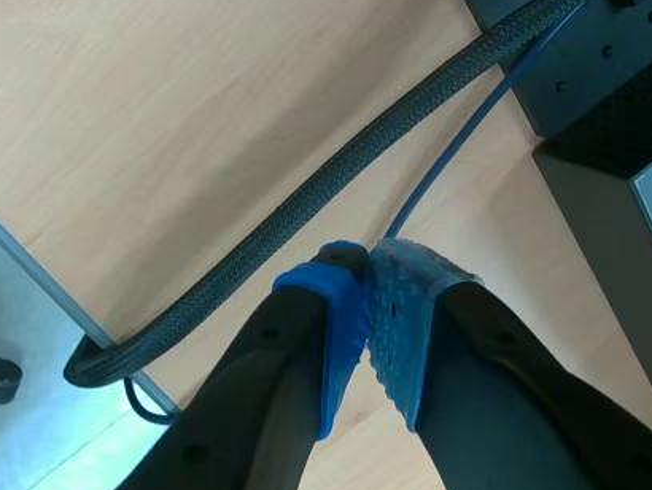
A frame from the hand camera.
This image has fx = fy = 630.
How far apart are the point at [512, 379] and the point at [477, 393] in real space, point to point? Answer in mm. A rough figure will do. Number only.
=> 9
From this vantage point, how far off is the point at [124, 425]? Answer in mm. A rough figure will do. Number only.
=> 1189
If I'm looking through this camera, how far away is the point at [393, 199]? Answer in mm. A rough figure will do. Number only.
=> 328
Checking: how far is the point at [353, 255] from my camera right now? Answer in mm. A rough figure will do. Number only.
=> 122
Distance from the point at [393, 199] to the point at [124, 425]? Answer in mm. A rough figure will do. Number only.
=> 1028
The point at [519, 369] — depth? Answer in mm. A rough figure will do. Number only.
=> 83
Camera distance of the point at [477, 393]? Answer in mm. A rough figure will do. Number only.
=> 90
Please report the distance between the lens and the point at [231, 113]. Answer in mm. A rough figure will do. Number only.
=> 295
